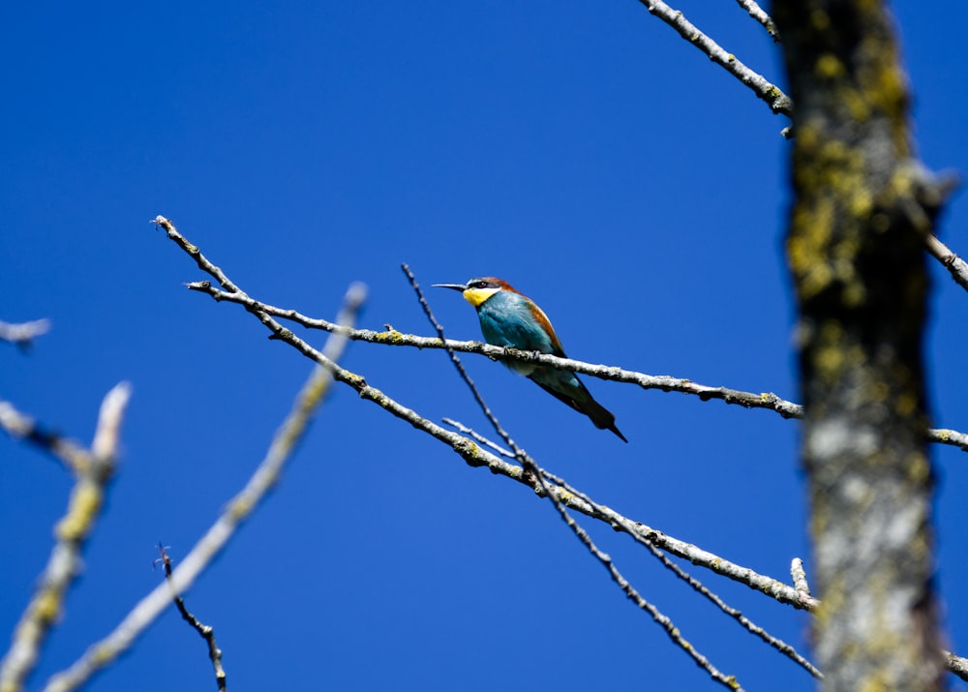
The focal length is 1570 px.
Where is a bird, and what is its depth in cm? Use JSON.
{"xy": [530, 335], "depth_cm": 154.8}
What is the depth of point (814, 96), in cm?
68.8
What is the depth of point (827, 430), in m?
0.685
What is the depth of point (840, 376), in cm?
68.3
